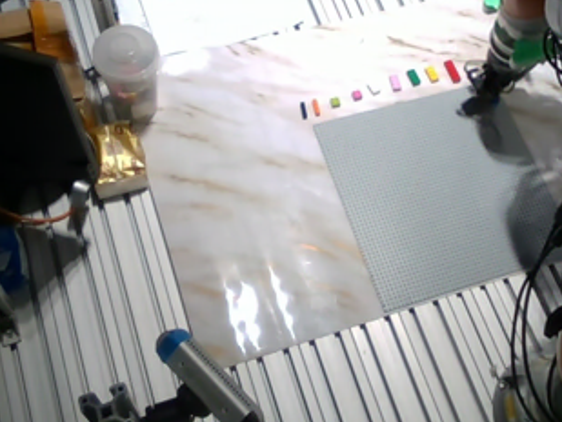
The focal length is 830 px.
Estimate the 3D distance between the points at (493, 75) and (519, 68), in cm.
6.4
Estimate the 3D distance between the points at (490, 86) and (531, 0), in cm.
31.8
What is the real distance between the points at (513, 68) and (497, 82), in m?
0.08
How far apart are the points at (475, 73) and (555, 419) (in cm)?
63.8
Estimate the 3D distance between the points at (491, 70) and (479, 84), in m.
0.04
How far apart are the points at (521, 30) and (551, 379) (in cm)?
58.5
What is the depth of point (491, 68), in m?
1.49
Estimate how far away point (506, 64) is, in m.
1.45
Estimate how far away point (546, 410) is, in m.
1.17
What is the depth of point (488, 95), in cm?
158.6
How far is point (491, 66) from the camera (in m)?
1.49
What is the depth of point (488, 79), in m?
1.56
